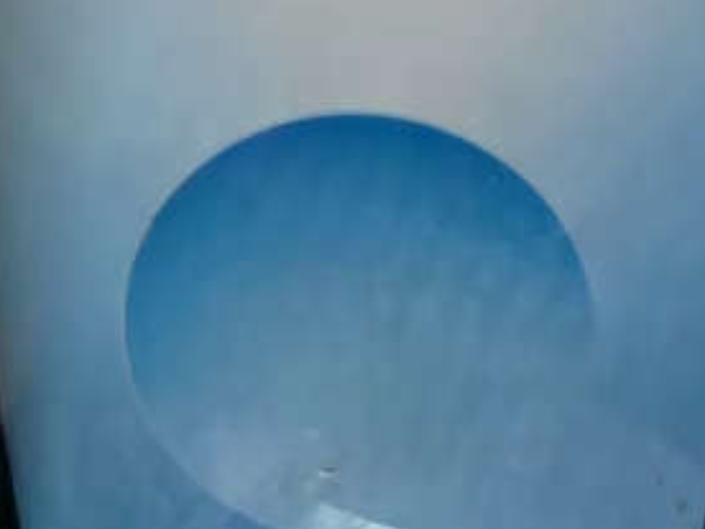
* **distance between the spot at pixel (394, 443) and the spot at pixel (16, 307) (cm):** 3.9
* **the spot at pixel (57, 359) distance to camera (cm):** 8.1
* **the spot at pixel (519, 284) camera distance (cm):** 7.6
